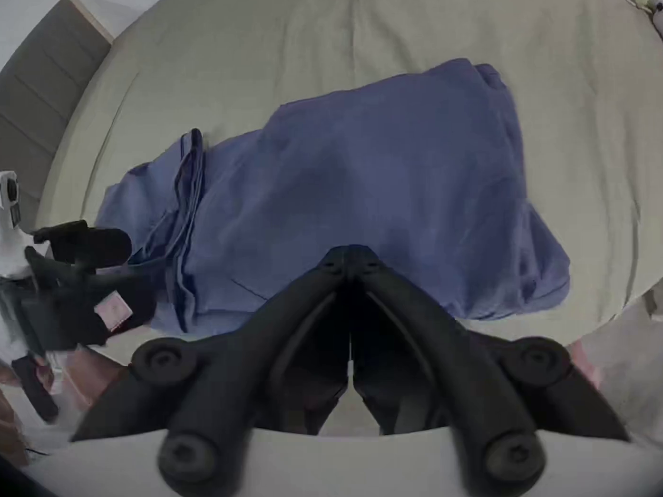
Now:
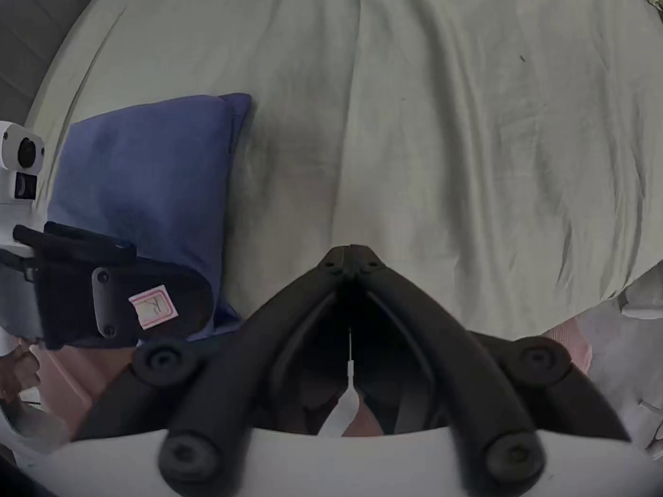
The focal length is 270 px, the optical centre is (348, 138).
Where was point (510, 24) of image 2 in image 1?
[496, 68]
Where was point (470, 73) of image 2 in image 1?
hidden
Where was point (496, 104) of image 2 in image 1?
hidden
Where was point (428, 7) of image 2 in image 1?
[417, 62]
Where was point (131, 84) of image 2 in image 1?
[151, 146]
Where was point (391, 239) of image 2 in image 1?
hidden
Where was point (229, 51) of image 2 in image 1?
[240, 117]
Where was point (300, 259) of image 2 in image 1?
hidden
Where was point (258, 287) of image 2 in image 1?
hidden
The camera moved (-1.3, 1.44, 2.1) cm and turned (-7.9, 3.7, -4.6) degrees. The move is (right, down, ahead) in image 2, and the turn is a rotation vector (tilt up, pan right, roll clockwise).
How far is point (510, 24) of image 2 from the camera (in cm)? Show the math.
Same point in image 1: (496, 68)
Lens distortion: too large to triangulate
Estimated depth ≈ 18.8 cm
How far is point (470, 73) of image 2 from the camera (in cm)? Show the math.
Same point in image 1: hidden, so can't triangulate
Estimated depth ≈ 17.4 cm
